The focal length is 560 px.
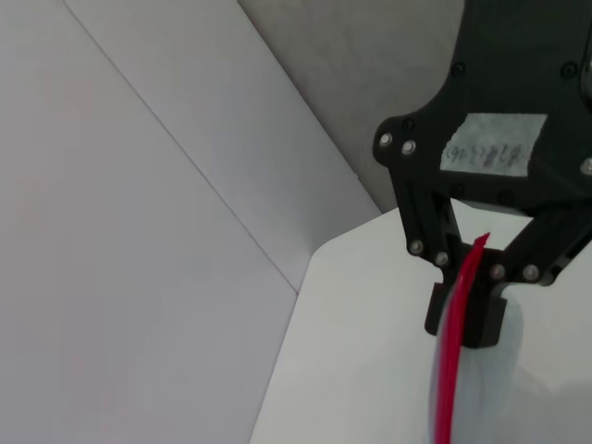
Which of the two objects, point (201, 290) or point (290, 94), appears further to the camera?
point (290, 94)

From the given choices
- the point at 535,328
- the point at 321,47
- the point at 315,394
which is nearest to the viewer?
the point at 535,328

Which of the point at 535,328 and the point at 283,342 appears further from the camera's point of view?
the point at 283,342

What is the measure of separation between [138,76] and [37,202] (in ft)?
0.637

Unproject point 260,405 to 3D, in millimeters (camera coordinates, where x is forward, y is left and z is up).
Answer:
(534, 28, -171)

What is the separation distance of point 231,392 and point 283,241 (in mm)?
213

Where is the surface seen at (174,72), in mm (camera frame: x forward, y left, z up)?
(607, 124, 163)

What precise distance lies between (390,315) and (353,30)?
0.412m

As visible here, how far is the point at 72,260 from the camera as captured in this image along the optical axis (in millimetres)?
425

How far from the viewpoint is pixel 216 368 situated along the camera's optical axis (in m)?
0.506

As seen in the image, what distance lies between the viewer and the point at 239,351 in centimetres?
53.9

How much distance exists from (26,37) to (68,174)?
0.396ft

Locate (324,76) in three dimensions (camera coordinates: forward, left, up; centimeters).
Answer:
(79.9, -4.9, 21.0)

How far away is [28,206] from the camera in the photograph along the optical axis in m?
0.411

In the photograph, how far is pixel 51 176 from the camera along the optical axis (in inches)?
17.19

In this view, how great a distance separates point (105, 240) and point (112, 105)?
13.5 centimetres

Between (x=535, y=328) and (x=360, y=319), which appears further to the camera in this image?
(x=360, y=319)

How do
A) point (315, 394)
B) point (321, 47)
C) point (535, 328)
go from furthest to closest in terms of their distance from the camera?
1. point (321, 47)
2. point (315, 394)
3. point (535, 328)

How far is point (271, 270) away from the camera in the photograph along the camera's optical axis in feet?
2.058

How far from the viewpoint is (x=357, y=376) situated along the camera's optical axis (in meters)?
0.468

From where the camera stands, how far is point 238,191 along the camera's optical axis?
63.1 centimetres

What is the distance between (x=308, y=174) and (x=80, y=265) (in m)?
0.403

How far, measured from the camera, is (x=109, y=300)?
0.439 m
